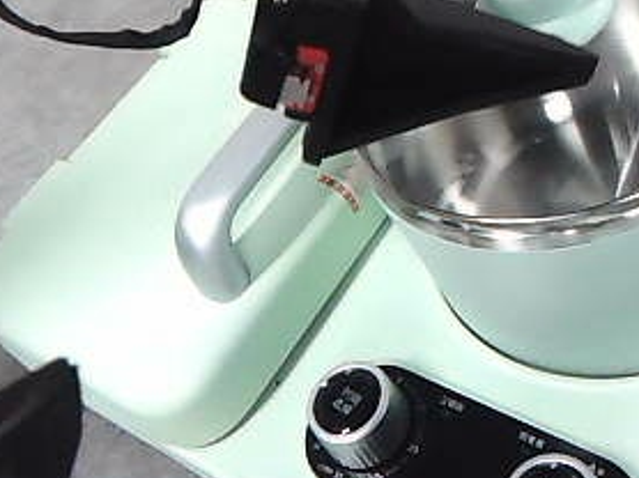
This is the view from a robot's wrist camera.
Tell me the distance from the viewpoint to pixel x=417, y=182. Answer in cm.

34.2 cm.

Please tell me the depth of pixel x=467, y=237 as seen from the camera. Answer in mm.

320 mm.

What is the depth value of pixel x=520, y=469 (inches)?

13.2 in.

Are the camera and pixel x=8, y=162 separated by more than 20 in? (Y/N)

Y.

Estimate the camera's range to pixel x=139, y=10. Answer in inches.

29.3 in.

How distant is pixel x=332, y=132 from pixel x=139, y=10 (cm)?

48.1 cm.

